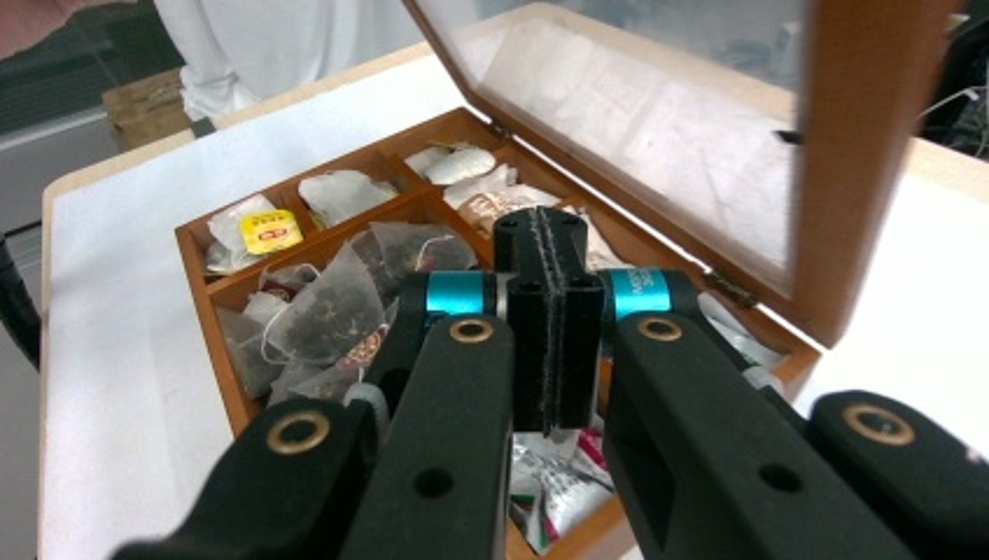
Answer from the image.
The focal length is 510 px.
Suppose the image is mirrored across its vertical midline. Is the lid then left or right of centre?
left
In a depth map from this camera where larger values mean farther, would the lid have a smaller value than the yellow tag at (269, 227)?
yes
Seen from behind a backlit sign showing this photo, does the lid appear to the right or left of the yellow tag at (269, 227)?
left
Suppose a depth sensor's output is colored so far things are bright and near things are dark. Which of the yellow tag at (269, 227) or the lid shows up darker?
the lid
